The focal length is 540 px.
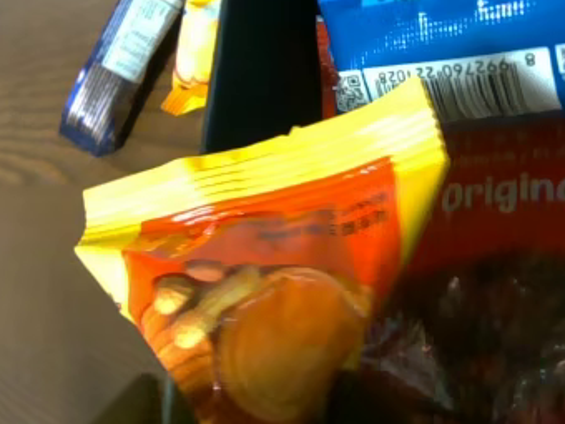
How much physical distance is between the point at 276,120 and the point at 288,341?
7.1 centimetres

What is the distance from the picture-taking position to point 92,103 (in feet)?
0.864

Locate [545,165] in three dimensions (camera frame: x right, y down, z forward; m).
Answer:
(0.054, -0.010, 0.114)

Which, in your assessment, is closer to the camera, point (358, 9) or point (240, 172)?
point (240, 172)

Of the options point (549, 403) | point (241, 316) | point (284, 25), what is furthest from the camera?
point (284, 25)

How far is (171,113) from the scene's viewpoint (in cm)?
26.1

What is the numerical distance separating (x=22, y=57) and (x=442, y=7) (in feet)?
1.212

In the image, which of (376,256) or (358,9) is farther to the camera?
(358,9)

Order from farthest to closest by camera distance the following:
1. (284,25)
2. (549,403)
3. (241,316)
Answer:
(284,25)
(549,403)
(241,316)

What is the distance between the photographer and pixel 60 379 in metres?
0.278

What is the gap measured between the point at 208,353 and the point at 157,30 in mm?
216

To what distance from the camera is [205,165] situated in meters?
0.094

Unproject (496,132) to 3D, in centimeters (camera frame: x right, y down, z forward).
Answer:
(4.6, -1.7, 12.1)

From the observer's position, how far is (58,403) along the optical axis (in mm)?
275

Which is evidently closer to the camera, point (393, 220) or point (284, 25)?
point (393, 220)

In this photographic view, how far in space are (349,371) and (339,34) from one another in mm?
72

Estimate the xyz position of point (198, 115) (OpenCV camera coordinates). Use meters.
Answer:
(-0.039, -0.045, 0.248)

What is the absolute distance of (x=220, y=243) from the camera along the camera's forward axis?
0.282 feet

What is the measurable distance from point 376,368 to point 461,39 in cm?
7.3

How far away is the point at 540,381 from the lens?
108 mm

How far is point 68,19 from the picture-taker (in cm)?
35.1

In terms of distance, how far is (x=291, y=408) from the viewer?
0.081 metres

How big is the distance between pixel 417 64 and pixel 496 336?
57 mm
